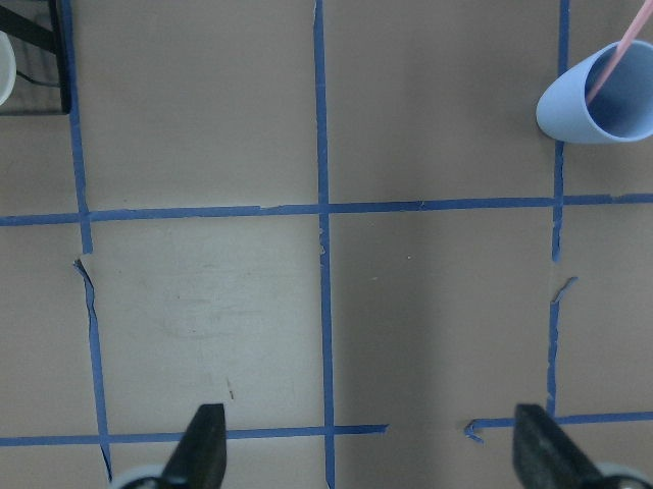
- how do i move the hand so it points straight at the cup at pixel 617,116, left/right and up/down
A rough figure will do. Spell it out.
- right by twenty-five centimetres, up by fifteen centimetres
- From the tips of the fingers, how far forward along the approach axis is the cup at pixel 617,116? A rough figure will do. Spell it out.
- twenty-nine centimetres
